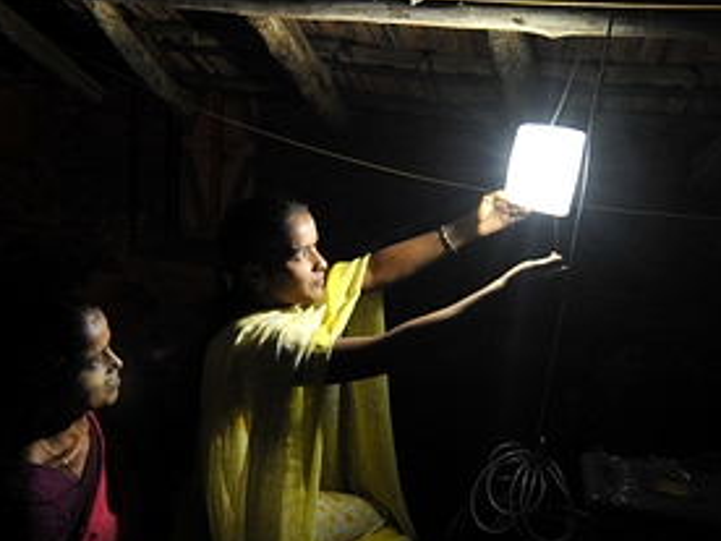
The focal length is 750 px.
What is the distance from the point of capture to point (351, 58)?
530 centimetres

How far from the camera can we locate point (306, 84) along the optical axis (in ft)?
17.9

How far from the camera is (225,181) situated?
795 cm

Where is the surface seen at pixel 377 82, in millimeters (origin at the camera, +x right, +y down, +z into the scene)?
(112, -1437, 5784)

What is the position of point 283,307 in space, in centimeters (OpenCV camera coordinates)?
(-32, 15, 301)

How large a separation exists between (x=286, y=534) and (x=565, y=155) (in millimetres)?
1777

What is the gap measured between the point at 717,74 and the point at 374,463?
3.23 meters

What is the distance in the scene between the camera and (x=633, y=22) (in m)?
3.19

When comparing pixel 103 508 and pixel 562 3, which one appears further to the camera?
pixel 562 3

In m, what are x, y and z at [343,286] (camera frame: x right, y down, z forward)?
(-0.09, 0.07, 3.38)

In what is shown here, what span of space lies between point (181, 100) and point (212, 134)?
104 cm

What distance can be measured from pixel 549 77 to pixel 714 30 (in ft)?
6.03

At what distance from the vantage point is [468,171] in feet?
23.6

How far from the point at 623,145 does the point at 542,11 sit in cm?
405

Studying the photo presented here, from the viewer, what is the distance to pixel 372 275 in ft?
11.5

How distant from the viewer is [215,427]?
279cm

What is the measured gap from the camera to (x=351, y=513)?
3.40m

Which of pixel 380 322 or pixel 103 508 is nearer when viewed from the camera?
pixel 103 508

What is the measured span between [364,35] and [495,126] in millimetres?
2355

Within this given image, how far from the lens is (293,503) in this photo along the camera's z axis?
271cm
